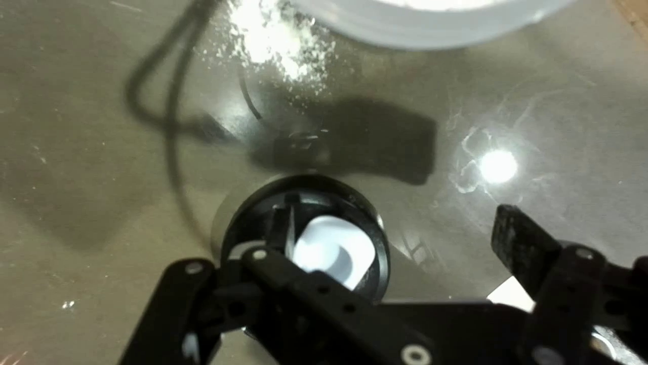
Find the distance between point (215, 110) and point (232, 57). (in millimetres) 29 mm
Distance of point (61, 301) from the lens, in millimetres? 234 mm
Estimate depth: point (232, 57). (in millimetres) 190 mm
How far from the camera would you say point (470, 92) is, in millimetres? 193 mm
